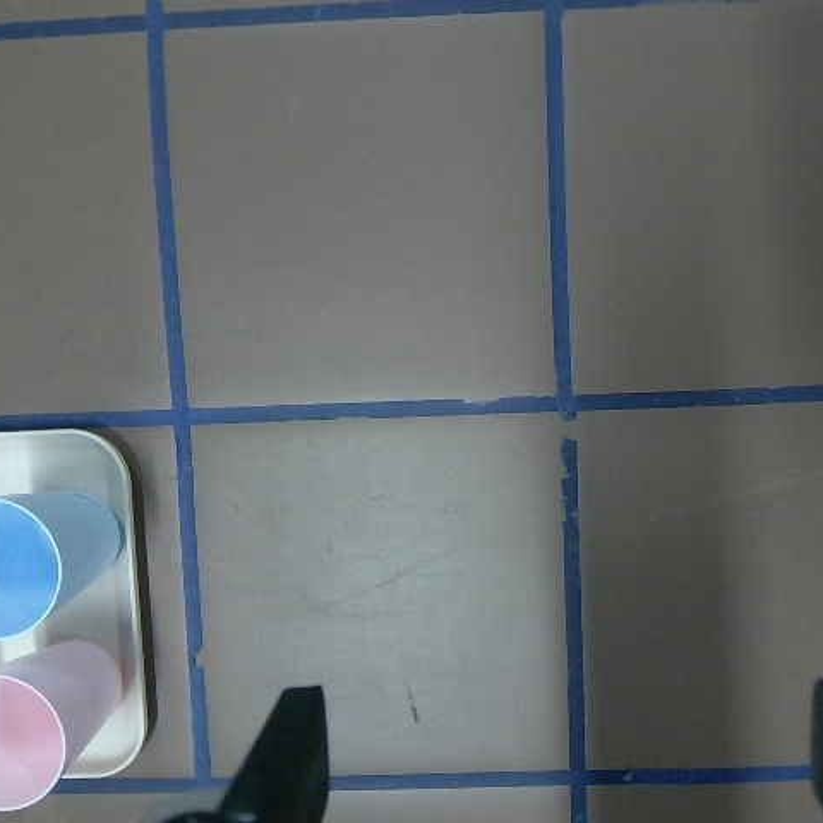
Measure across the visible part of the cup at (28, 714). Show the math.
Actual size ≈ 7.1 cm
Edge pixels: (9, 661), (54, 782)
Size in the image = √((54 - 9)² + (782 - 661)²) = 129 px
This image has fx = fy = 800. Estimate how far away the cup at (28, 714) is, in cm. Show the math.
Distance = focal length · actual size / size in the image = 800 · 7.1 / 129 = 44.0 cm
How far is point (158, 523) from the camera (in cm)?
50.3
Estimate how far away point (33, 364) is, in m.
0.497
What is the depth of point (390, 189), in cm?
48.2
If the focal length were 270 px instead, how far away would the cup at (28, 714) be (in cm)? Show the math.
Distance = focal length · actual size / size in the image = 270 · 7.1 / 129 = 14.9 cm
